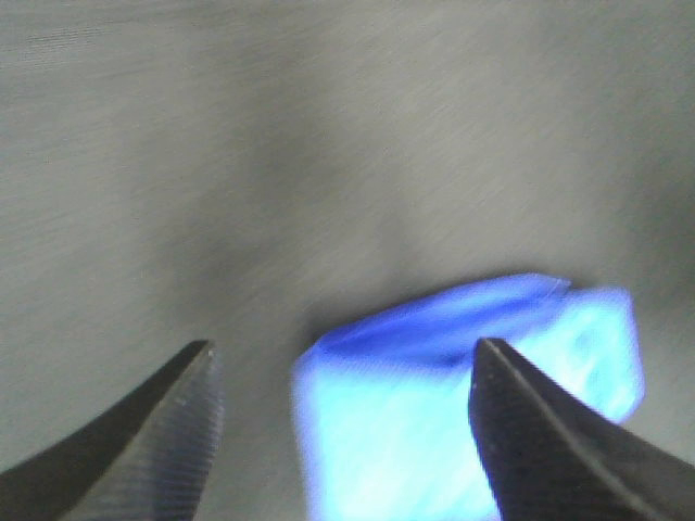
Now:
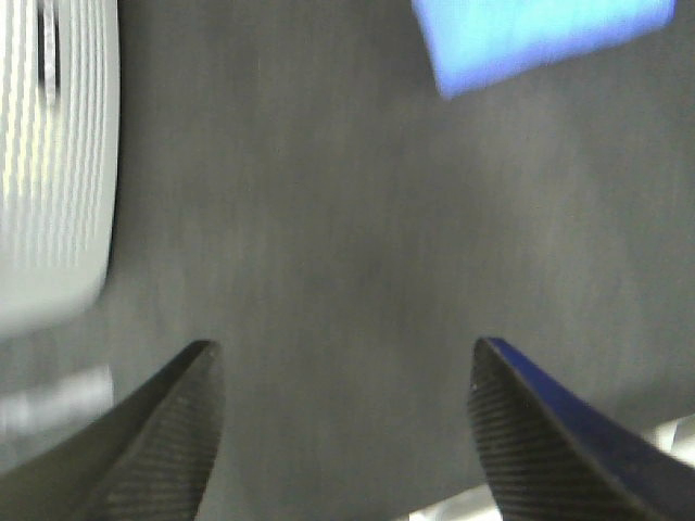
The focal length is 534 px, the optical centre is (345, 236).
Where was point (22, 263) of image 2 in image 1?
out of view
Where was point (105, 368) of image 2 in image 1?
out of view
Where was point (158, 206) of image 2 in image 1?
out of view
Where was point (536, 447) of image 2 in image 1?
on the gripper
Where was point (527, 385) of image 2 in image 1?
on the gripper
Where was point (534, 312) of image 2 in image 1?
out of view
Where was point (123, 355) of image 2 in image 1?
out of view
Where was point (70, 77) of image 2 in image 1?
out of view
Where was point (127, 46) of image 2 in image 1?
out of view
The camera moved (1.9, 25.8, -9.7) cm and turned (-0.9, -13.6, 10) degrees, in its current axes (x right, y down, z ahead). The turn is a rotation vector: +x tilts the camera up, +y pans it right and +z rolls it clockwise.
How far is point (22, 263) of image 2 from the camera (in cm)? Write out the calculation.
Same point in image 1: out of view, so can't triangulate
Depth by eye ~ 29.2 cm
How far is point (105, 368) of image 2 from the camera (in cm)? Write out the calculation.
Same point in image 1: out of view, so can't triangulate
Depth by eye ~ 39.8 cm
